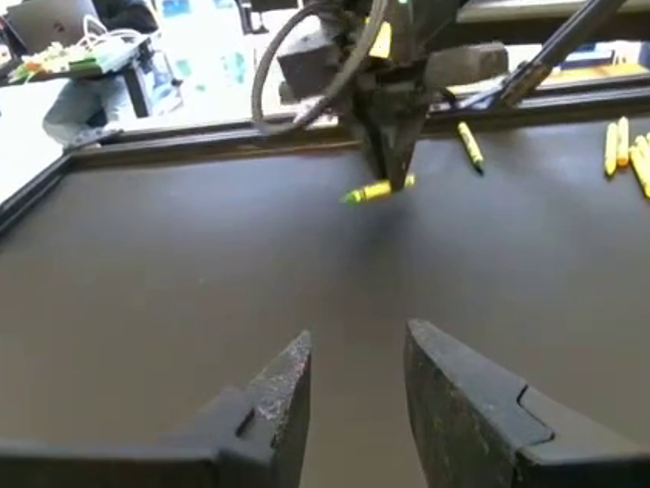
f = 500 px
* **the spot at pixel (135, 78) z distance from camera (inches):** 77.9
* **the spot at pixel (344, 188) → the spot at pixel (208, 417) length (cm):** 39.9
